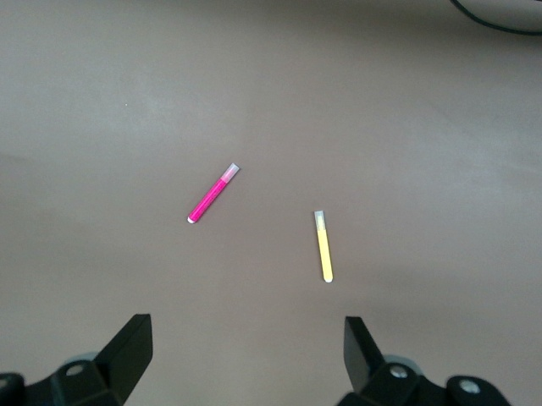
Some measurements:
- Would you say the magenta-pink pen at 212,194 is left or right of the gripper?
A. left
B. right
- A
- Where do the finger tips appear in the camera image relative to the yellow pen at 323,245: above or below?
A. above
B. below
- B
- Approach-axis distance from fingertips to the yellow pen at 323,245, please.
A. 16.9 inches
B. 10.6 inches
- A
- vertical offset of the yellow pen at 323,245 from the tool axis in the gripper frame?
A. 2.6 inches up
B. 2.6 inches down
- B
